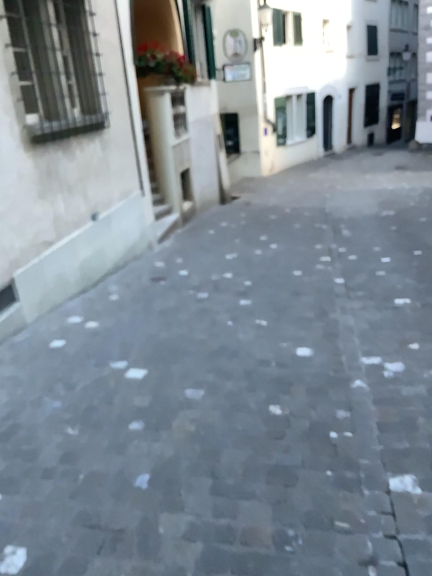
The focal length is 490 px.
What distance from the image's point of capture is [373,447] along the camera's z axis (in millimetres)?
2076

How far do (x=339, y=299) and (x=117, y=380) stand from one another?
83.5 inches

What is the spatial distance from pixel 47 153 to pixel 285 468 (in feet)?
10.6

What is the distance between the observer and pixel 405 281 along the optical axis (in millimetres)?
4406

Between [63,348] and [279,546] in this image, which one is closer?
[279,546]

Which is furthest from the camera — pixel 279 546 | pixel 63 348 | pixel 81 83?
pixel 81 83

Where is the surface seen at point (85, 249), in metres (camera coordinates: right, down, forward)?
(-1.26, -0.31, 4.73)

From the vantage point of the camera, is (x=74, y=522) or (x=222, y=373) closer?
(x=74, y=522)

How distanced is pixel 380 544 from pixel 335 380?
1156mm

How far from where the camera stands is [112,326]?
3.69m

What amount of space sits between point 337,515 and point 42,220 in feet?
10.6

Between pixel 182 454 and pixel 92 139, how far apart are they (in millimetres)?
3742

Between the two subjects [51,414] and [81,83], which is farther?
[81,83]

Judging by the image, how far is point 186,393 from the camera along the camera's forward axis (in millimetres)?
2588

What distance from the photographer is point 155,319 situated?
380cm

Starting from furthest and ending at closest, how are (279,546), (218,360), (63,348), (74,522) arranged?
(63,348), (218,360), (74,522), (279,546)

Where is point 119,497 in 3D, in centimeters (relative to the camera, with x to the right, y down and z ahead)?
(-36, 80, 181)

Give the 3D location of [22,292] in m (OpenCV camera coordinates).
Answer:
(-1.46, 0.08, 3.69)

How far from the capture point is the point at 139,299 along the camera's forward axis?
4332 millimetres

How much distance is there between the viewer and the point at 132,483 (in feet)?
6.18

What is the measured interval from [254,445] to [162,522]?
0.57 metres

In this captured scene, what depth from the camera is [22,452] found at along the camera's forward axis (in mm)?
2117

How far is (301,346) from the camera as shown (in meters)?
3.17
